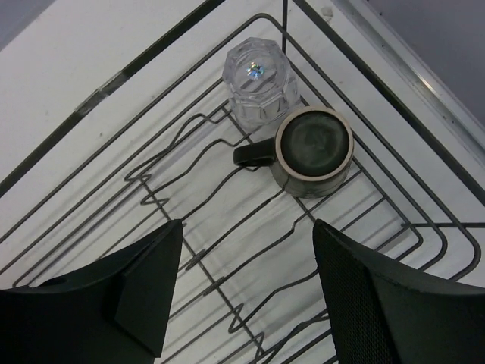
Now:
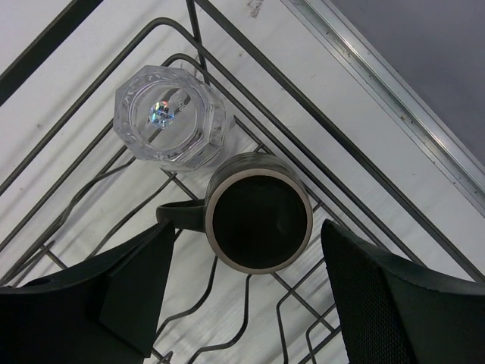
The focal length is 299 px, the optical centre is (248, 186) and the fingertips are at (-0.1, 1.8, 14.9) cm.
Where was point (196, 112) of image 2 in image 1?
[278, 70]
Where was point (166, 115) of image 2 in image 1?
[257, 71]
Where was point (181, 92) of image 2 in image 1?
[270, 59]
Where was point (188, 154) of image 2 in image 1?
[266, 98]
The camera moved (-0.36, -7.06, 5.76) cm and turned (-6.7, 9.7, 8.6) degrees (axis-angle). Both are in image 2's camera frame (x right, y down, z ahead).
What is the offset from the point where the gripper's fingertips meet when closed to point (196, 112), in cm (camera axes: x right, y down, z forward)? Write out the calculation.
Same point in image 1: (278, 70)
Lens distortion: small
With the camera's turn undone = (278, 70) rotated by (6.7, -9.7, -8.6) degrees = (206, 28)
Parallax in y = 28 - 112 = -84 px
Pixels from centre = 28 - 186 = -158 px
Depth = (focal length · move down - pixels from centre · move ahead) / parallax = (299 · (-7.06) - (-158) · 5.76) / (-84) = (-2110.94 - (-910.08)) / (-84) = -1200.86 / (-84) = 14.3 cm
Right of the camera = (x - centre x) · depth / focal length = (196 - 248) · 14.3 / 299 = -2.5 cm
Down from the camera = (y - centre y) · depth / focal length = (112 - 186) · 14.3 / 299 = -3.5 cm
Offset = (right, down, depth) - fingertips = (-2.5, -3.5, 14.3) - (-0.1, 1.8, 14.9) = (-2.4, -5.3, -0.6) cm
Would the fingertips close on that exact spot? no
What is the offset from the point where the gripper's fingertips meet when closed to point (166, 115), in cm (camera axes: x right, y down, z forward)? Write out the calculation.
Same point in image 1: (257, 71)
Lens distortion: small
With the camera's turn undone = (257, 71) rotated by (6.7, -9.7, -8.6) degrees = (184, 31)
Parallax in y = 31 - 115 = -84 px
Pixels from centre = 31 - 186 = -155 px
Depth = (focal length · move down - pixels from centre · move ahead) / parallax = (299 · (-7.06) - (-155) · 5.76) / (-84) = (-2110.94 - (-892.8)) / (-84) = -1218.14 / (-84) = 14.5 cm
Right of the camera = (x - centre x) · depth / focal length = (166 - 248) · 14.5 / 299 = -4.0 cm
Down from the camera = (y - centre y) · depth / focal length = (115 - 186) · 14.5 / 299 = -3.4 cm
Offset = (right, down, depth) - fingertips = (-4.0, -3.4, 14.5) - (-0.1, 1.8, 14.9) = (-3.9, -5.2, -0.4) cm
Would the fingertips close on that exact spot? no
